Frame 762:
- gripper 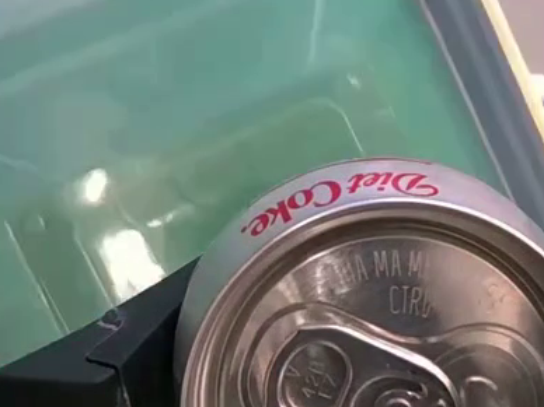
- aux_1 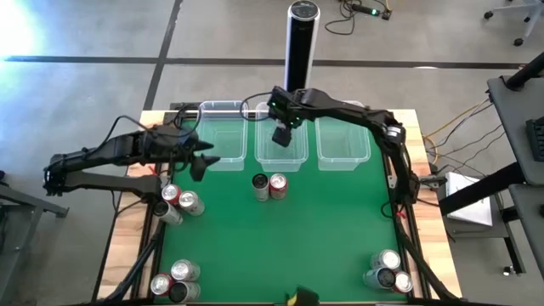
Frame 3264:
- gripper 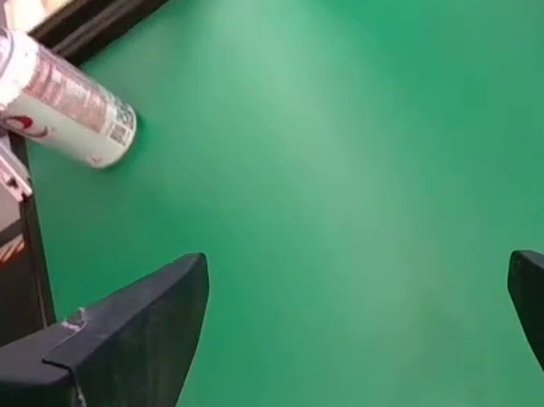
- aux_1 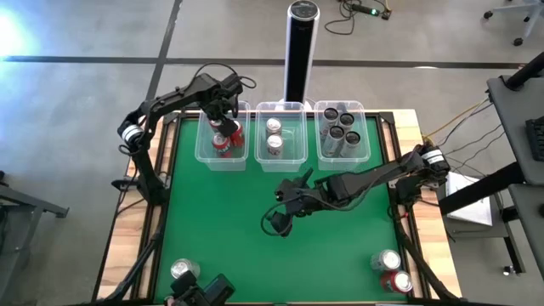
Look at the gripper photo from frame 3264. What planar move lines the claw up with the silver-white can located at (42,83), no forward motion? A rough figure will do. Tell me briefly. 0.21 m to the left and 0.02 m up, roughly.
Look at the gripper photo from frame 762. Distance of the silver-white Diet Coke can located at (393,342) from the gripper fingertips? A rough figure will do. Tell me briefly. The silver-white Diet Coke can located at (393,342) is 0.05 m away.
